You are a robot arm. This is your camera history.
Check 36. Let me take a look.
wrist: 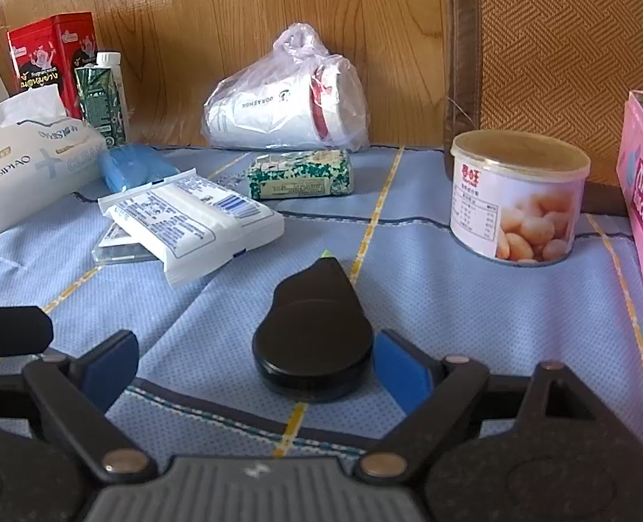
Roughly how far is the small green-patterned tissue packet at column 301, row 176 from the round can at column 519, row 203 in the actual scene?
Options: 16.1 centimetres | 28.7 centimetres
16.1 centimetres
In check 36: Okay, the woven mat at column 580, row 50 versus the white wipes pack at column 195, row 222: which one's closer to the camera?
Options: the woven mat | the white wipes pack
the white wipes pack
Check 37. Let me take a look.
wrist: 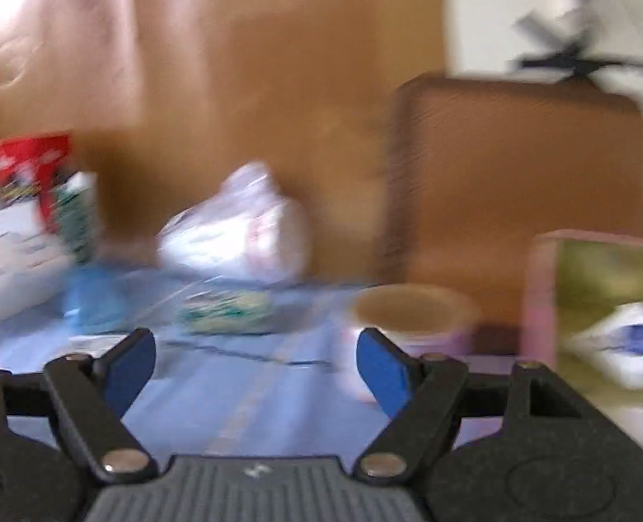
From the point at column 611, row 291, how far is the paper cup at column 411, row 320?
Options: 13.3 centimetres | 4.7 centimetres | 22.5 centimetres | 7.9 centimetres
22.5 centimetres
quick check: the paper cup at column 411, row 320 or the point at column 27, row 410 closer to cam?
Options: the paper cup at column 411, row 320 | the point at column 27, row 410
the point at column 27, row 410
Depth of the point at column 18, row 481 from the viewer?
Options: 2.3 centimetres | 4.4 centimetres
4.4 centimetres
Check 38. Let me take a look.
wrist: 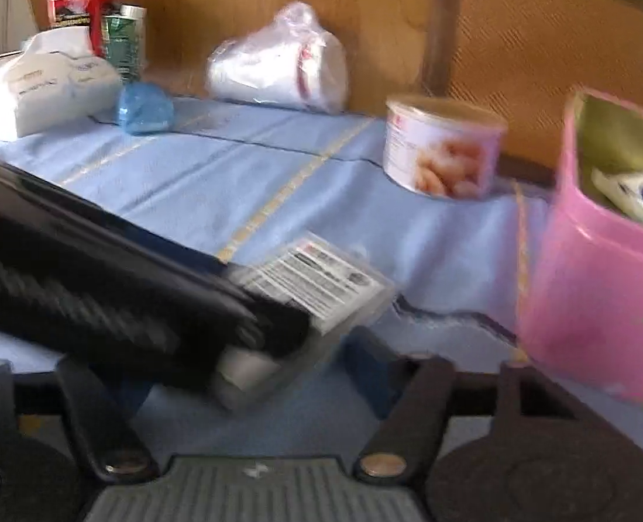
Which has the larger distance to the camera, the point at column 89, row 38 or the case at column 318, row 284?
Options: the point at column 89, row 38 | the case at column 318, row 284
the point at column 89, row 38
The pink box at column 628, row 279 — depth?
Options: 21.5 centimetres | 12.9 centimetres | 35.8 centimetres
12.9 centimetres
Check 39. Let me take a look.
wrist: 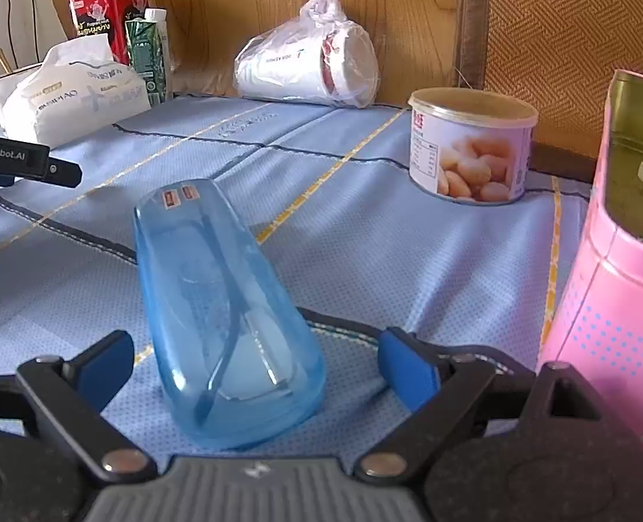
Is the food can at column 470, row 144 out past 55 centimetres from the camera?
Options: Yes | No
No
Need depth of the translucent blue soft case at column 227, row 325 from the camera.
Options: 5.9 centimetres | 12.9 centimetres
12.9 centimetres
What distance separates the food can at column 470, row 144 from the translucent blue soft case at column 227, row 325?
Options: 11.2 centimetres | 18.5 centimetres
18.5 centimetres
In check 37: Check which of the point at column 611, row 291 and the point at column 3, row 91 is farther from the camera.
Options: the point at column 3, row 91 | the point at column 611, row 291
the point at column 3, row 91
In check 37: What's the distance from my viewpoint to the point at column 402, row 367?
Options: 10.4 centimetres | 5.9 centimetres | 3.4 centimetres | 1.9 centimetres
10.4 centimetres
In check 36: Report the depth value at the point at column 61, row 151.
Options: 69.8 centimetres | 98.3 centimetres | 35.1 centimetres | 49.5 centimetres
35.1 centimetres
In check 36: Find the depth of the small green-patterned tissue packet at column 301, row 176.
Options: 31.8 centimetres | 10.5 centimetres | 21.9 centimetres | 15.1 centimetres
31.8 centimetres
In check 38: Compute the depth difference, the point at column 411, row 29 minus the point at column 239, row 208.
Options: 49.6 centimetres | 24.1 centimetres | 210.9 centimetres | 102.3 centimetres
24.1 centimetres
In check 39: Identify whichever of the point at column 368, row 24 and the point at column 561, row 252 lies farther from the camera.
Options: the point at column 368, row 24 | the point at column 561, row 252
the point at column 368, row 24
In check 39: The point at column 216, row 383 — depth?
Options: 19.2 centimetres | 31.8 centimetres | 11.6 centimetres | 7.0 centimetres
11.6 centimetres
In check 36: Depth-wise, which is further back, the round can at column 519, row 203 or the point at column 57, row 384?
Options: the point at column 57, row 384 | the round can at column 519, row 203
the round can at column 519, row 203
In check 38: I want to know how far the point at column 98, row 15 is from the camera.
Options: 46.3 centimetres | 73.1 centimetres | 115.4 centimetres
46.3 centimetres
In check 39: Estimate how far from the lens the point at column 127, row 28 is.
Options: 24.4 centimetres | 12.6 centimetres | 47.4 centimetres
47.4 centimetres
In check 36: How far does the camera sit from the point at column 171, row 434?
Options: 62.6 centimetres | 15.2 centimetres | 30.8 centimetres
15.2 centimetres
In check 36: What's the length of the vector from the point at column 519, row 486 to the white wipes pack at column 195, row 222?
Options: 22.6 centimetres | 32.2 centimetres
22.6 centimetres
